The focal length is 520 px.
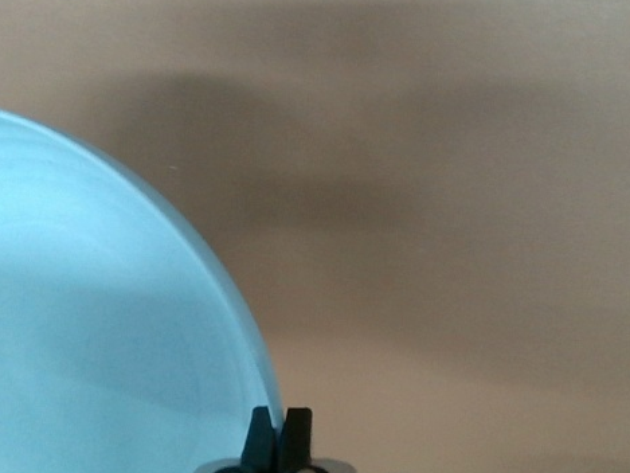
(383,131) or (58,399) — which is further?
(383,131)

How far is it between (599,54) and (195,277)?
0.257 metres

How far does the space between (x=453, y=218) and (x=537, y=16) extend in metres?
0.126

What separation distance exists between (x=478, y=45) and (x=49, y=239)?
0.247 m

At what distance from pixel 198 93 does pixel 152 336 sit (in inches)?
8.93

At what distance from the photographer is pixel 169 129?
1.187ft

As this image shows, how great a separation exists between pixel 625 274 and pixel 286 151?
23.2 cm

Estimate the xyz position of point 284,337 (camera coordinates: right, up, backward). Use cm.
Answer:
(-2.4, -8.0, -41.1)

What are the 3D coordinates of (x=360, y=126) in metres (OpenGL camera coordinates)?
(0.029, 0.069, -0.329)

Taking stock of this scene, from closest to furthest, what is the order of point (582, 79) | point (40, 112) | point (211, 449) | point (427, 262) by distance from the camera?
point (211, 449) → point (582, 79) → point (427, 262) → point (40, 112)

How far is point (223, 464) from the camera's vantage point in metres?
0.126

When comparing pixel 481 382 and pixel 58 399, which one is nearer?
pixel 58 399

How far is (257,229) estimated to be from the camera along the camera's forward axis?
37.7 centimetres

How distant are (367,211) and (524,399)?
0.614 ft

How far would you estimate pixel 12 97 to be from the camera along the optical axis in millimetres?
381

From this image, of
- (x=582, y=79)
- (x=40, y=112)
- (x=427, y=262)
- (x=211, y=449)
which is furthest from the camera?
(x=40, y=112)

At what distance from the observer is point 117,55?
34.8cm

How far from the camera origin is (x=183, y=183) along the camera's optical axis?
0.377 metres

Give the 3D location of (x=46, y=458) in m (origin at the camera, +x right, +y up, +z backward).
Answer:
(-0.099, -0.082, -0.190)

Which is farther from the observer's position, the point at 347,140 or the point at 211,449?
the point at 347,140

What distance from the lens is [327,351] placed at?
40.8 cm

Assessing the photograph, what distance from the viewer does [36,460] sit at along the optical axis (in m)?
0.191

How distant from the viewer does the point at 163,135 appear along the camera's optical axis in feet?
1.196
